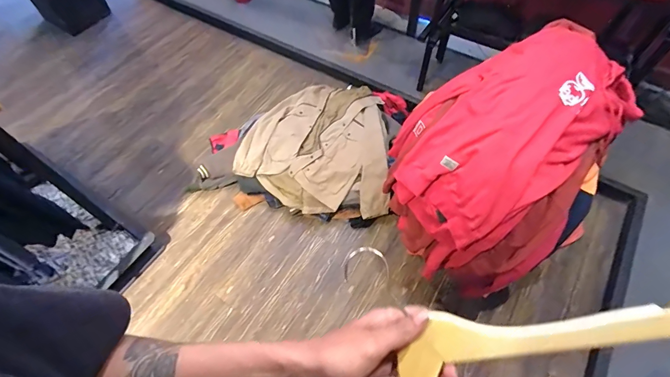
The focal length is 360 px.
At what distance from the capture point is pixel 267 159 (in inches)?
65.98

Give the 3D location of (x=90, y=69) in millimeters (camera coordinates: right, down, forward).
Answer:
(-1428, -693, 2098)

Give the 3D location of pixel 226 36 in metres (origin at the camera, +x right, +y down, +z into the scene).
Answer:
(-0.653, -0.917, 2.169)

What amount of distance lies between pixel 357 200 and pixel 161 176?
1.01m

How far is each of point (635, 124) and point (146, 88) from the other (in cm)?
278.0

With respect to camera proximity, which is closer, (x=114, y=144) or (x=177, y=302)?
(x=177, y=302)

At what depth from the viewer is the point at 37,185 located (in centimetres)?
157.0

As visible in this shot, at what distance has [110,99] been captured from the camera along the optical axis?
2104 millimetres

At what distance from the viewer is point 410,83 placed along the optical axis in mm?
2110

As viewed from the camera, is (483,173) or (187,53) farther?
(187,53)

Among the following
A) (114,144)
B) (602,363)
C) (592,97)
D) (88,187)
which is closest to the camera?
(592,97)

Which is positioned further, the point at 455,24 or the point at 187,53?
the point at 187,53

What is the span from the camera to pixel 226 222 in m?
1.67

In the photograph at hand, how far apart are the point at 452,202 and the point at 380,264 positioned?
637 millimetres

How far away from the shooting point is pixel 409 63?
210.1 centimetres

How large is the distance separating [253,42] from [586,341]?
2212 mm

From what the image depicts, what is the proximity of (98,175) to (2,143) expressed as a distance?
401 millimetres

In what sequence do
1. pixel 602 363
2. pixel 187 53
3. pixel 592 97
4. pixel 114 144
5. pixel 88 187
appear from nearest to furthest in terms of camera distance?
pixel 592 97 → pixel 602 363 → pixel 88 187 → pixel 114 144 → pixel 187 53

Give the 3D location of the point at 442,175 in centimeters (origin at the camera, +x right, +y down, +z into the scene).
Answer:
(30.1, -3.6, 101.0)

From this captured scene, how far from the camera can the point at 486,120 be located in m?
0.97

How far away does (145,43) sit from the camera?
2257mm

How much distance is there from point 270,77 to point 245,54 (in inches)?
8.69

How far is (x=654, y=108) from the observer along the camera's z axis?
1.88 meters
